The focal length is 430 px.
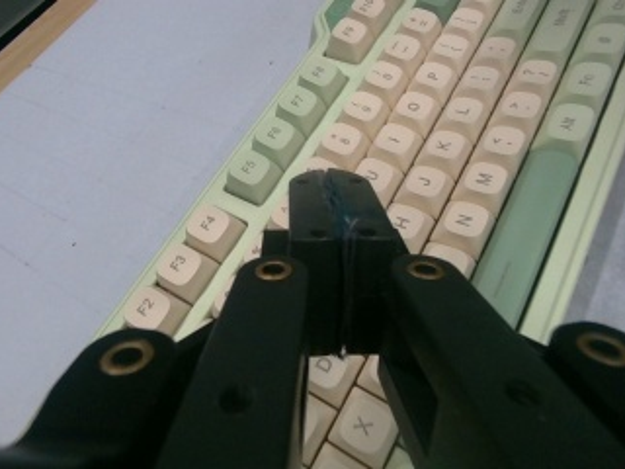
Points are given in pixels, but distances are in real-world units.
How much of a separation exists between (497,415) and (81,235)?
0.230 meters

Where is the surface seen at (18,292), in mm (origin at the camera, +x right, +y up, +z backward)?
(-153, -30, -215)

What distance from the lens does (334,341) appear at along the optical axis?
87 millimetres

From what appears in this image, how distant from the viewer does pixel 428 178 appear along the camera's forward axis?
0.159m

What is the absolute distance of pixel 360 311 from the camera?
0.276 ft

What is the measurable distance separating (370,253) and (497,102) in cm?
13.0

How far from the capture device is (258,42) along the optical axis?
0.902ft

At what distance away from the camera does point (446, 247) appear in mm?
144

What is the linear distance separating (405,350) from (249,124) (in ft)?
0.625

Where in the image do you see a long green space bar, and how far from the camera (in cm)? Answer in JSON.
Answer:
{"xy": [528, 210], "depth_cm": 14.7}

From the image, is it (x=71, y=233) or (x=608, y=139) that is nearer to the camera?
(x=608, y=139)

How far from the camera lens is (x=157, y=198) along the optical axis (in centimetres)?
22.6

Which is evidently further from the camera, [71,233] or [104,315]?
[71,233]

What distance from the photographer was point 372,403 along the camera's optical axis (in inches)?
4.93

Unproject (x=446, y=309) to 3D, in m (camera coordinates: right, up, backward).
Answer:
(0.021, -0.012, -0.067)

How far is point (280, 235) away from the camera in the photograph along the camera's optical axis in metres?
0.089

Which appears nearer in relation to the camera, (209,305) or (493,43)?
(209,305)

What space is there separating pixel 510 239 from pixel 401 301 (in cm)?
8.9
